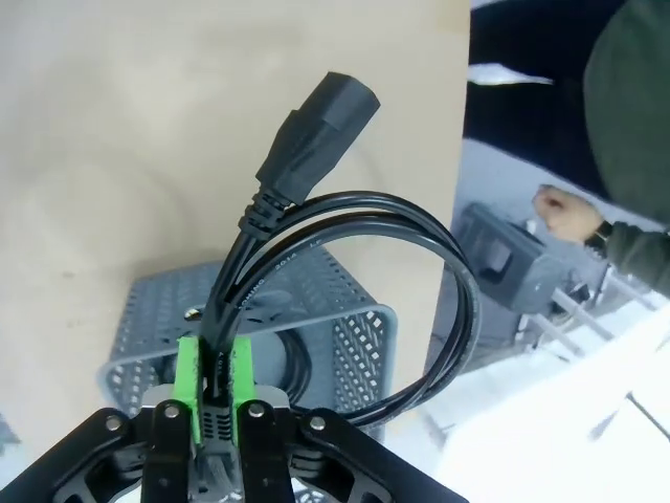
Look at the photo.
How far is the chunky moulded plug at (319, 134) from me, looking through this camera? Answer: 4.3 inches.
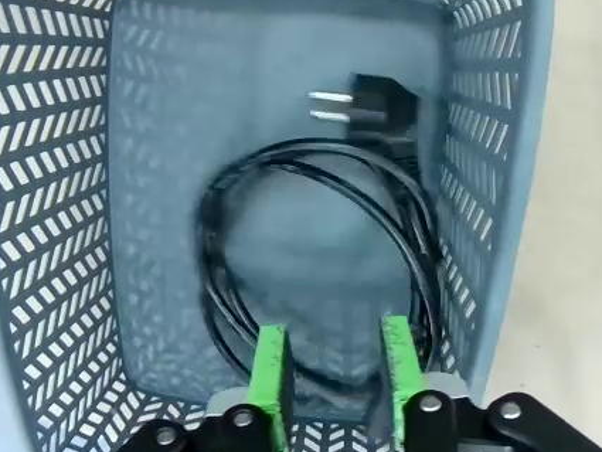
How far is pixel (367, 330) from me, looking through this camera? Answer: 12.7 inches.
